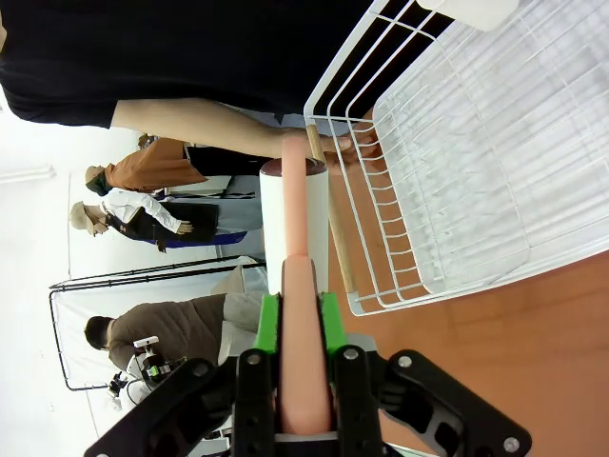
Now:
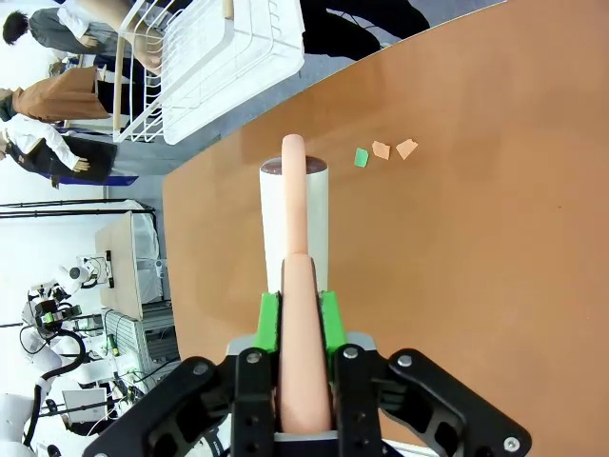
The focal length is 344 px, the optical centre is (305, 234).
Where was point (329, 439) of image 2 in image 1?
on the gripper
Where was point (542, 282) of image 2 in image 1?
out of view
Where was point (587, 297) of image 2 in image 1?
out of view
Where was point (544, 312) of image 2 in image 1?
out of view
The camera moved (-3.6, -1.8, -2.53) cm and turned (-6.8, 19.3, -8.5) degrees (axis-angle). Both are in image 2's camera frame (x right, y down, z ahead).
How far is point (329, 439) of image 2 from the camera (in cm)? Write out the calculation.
Match in image 1: it moves with the camera, so can't triangulate
Estimated depth ≈ 9.4 cm
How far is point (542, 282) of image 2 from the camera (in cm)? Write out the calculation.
Match in image 1: out of view, so can't triangulate
Estimated depth ≈ 32.8 cm
